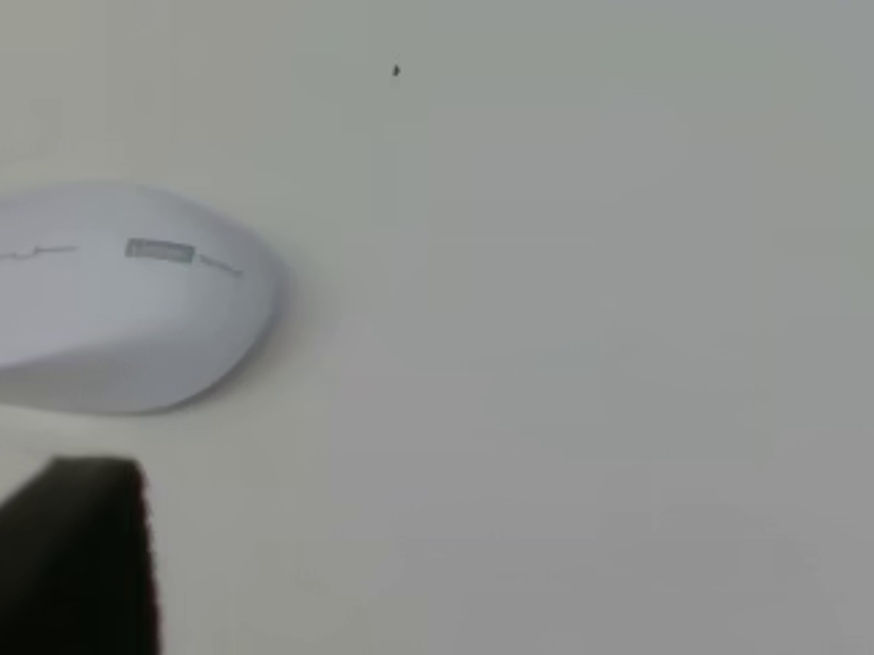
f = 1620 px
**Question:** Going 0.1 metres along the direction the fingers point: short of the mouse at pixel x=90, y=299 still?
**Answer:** Yep

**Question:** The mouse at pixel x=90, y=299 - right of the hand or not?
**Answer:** Nope

